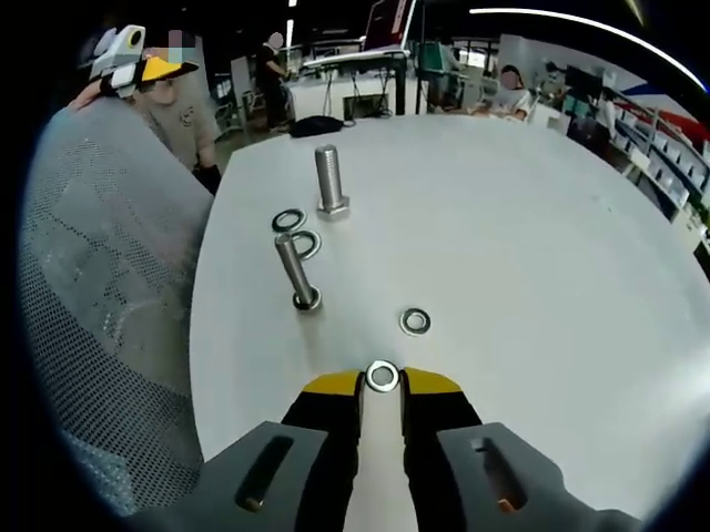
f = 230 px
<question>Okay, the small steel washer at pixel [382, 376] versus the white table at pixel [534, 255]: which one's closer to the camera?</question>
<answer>the small steel washer</answer>
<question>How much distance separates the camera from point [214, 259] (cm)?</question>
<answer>18.9 cm</answer>
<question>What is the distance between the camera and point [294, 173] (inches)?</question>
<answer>11.6 in</answer>
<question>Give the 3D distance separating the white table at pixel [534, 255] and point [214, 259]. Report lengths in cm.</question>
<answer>30.5 cm</answer>
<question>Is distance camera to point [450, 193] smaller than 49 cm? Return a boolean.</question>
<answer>true</answer>
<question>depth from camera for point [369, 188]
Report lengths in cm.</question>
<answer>25.5 cm</answer>
